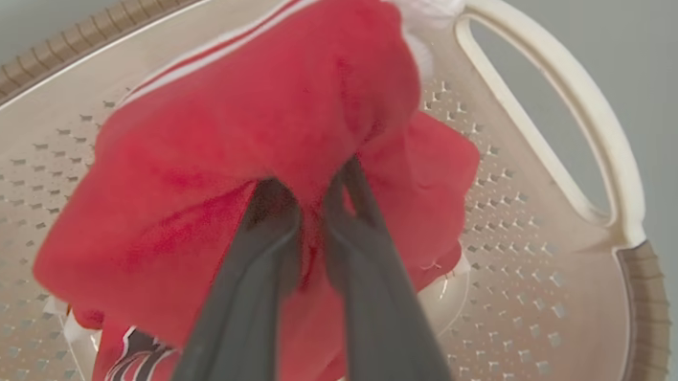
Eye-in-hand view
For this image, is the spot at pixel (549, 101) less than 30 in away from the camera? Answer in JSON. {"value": true}
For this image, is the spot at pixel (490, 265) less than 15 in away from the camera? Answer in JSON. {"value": true}
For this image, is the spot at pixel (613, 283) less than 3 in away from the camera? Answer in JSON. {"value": false}
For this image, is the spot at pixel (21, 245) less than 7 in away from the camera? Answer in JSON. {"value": false}
